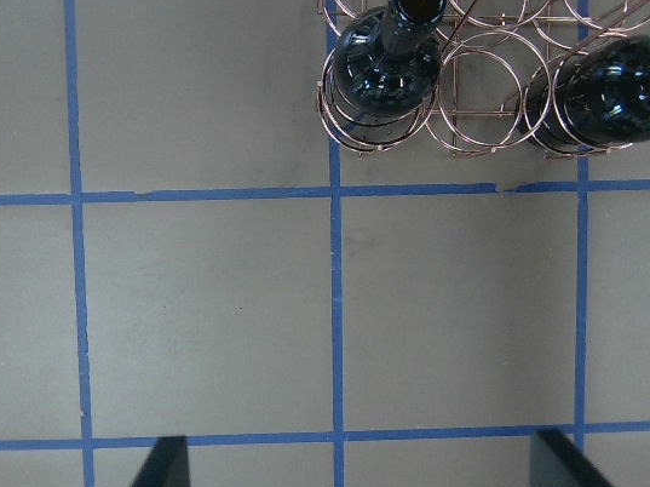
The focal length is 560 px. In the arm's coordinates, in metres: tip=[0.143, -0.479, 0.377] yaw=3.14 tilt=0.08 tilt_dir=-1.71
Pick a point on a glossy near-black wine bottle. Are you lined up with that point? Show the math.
Glossy near-black wine bottle: pixel (387, 51)
Where the gripper would land: (324, 294)
Gap right in the image: about 0.037 m
Gap up in the image: about 0.166 m
Image right, in the arm's axes = (cos(yaw), sin(yaw)) = (cos(3.14), sin(3.14)) = (-1.000, 0.002)
Image up, in the arm's axes = (-sin(yaw), cos(yaw)) = (-0.002, -1.000)
Move = gap right * image right + gap up * image up = 0.037 * (-1.000, 0.002) + 0.166 * (-0.002, -1.000) = (-0.037, -0.166) m
New position = tip + move = (0.143, -0.479) + (-0.037, -0.166) = (0.106, -0.645) m
Length of the move = sqrt((-0.037)^2 + (-0.166)^2) = 0.170 m
Lined up (within 0.02 m)? 0.170 >= 0.02, so no
